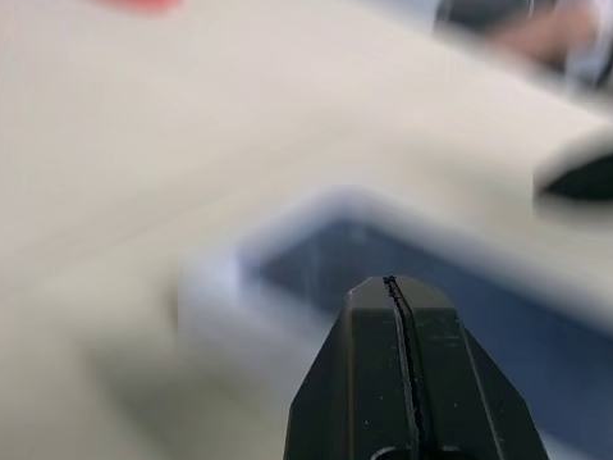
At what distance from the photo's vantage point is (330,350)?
0.071 meters

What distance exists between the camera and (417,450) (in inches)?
2.18

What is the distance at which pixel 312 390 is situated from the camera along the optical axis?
66 millimetres

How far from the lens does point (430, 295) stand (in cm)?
8.0

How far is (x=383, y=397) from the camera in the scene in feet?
0.197

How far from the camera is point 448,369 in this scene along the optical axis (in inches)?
2.49

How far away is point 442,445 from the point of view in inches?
2.14

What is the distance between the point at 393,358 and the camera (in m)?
0.065

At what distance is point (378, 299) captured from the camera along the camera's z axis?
7.8 centimetres
